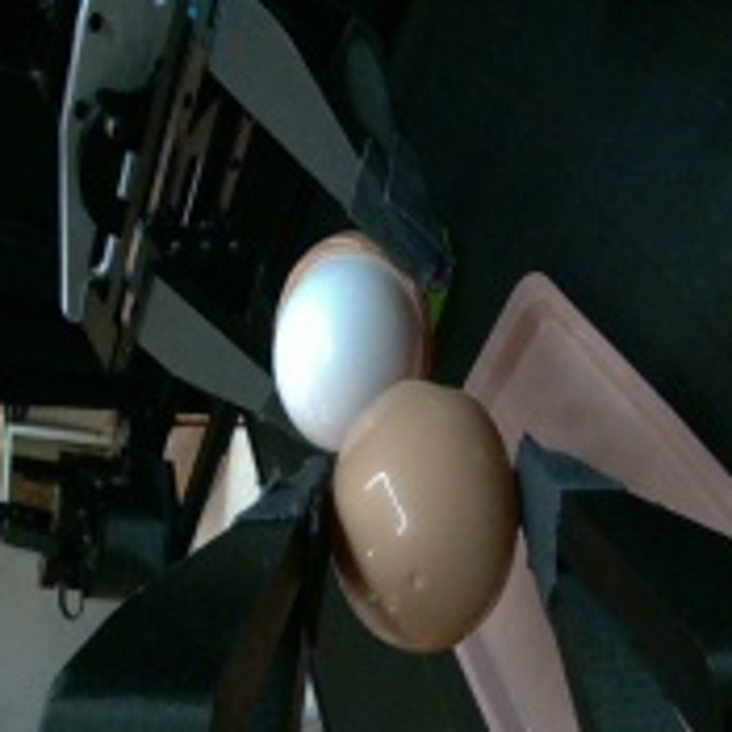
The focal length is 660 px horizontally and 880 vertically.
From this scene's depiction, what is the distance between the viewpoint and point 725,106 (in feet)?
0.838

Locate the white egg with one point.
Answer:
[349,324]

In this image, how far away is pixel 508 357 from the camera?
0.331 metres

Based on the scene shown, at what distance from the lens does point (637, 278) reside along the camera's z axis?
28.0 cm

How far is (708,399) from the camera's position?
0.806 feet

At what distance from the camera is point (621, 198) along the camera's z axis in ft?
0.960

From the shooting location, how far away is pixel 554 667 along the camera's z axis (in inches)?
11.79

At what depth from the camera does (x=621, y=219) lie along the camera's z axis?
0.955 feet

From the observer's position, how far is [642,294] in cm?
27.7
